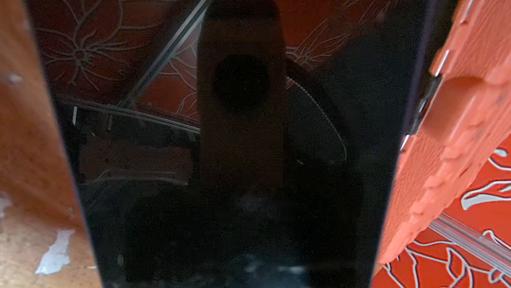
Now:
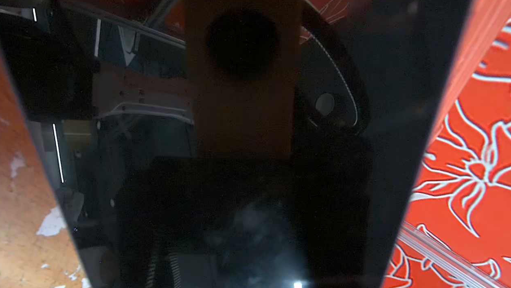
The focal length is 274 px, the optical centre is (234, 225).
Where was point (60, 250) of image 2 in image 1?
[64, 286]
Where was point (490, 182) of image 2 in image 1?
out of view
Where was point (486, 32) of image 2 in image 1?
out of view
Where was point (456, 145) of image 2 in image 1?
out of view
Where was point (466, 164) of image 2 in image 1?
out of view
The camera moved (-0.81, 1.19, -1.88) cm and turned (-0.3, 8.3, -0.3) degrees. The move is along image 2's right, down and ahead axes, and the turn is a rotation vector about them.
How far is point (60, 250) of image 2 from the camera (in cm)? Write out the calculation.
In image 1: (64, 286)
Lens distortion: small
Without the rotation = (64, 286) rotated by (0.3, -8.3, 0.3) degrees = (3, 290)
Disparity in x = 3 - 60 = -57 px
Pixels from centre = 3 - 234 = -231 px
Depth = (focal length · move right - pixels from centre · move ahead) / disparity = (274 · (-0.81) - (-231) · (-1.88)) / (-57) = (-221.94 - 434.28) / (-57) = -656.22 / (-57) = 11.5 cm
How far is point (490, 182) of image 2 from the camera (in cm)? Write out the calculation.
In image 1: out of view, so can't triangulate
Depth by eye ≈ 50.6 cm
